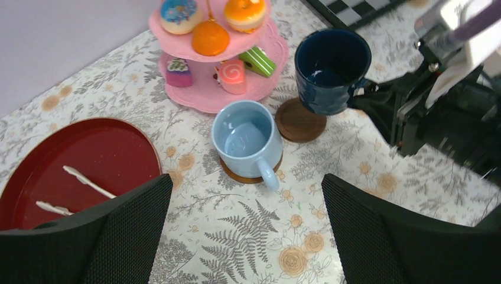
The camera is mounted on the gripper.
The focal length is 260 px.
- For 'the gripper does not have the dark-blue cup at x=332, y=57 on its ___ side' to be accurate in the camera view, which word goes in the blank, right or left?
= left
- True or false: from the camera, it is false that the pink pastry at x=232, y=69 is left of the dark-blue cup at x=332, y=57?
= false
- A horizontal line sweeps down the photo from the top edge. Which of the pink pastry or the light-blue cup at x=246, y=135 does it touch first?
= the pink pastry
